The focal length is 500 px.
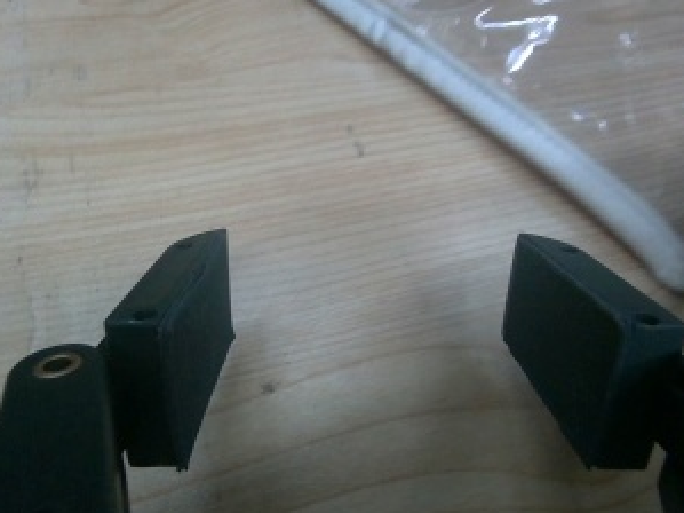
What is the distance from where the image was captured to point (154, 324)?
0.066 metres

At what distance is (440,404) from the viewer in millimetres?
108

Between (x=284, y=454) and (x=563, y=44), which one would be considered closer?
(x=284, y=454)

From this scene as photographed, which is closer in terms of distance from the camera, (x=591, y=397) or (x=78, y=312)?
(x=591, y=397)

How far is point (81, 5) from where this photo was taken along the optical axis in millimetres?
163

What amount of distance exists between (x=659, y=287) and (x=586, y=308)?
6.3 centimetres

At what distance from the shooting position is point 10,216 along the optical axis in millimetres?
123

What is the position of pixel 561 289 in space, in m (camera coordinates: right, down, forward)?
(0.036, 0.005, 0.083)

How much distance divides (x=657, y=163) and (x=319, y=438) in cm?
12.2

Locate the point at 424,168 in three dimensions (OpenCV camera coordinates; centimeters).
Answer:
(2.3, -2.4, 13.8)

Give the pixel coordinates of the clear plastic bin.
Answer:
(573,150)

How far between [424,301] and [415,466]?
0.037 m

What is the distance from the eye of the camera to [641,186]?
0.458ft

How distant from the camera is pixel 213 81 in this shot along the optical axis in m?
0.150

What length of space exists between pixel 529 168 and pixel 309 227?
65mm

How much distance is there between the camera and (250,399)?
0.345 feet

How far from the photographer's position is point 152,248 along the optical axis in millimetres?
121
